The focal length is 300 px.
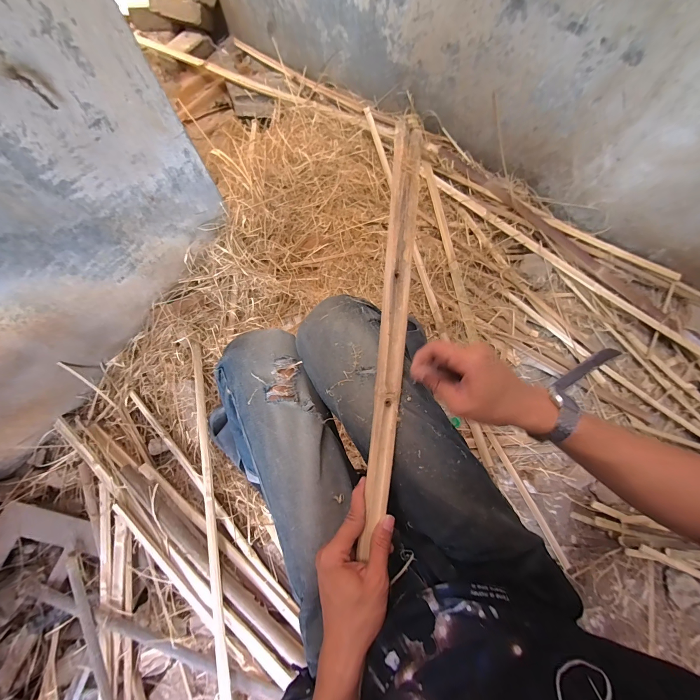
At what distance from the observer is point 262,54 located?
4.038 feet

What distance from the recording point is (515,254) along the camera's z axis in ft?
2.993

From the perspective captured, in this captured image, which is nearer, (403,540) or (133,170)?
(403,540)

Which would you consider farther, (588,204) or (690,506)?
(588,204)

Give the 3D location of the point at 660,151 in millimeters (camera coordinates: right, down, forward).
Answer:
(760, -484, 727)

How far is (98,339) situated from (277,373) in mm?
715

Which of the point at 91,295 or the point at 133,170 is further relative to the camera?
the point at 91,295

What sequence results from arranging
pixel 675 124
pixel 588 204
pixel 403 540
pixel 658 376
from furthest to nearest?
pixel 588 204
pixel 658 376
pixel 675 124
pixel 403 540

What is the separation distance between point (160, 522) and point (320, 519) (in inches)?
22.52

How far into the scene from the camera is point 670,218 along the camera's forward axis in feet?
2.642

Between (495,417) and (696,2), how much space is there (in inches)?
35.14

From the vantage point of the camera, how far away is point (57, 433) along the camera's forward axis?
0.829 m

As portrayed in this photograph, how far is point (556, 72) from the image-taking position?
737 millimetres

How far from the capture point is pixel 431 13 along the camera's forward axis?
80.2 centimetres

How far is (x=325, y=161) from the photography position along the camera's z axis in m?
0.928

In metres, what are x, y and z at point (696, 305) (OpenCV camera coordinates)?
(1.008, -0.129, 0.867)

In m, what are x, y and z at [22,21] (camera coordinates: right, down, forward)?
(-0.439, -0.441, 0.399)

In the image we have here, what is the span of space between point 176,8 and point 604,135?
1.553 m

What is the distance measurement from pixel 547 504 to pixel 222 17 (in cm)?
208.0

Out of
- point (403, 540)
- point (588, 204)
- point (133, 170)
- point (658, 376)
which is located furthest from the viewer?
point (588, 204)

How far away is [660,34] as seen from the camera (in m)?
0.600

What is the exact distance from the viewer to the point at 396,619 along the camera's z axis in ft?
1.127

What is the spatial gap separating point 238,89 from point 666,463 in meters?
1.496
